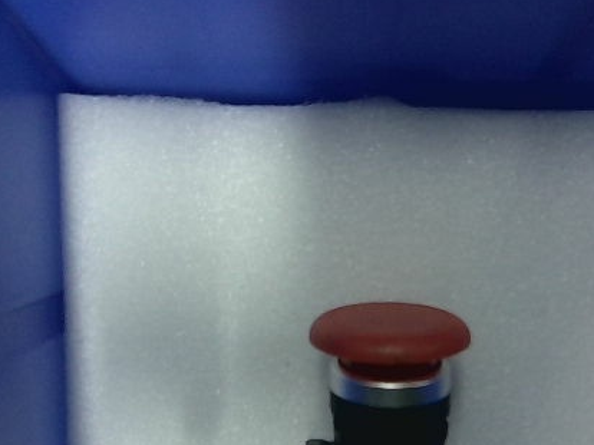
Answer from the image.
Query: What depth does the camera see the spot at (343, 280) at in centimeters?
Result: 17.9
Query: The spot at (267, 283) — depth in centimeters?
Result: 17.9
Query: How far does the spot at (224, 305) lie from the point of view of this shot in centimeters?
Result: 18.0
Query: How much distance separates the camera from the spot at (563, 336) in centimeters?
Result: 17.7
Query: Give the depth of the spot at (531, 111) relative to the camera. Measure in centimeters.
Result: 17.5
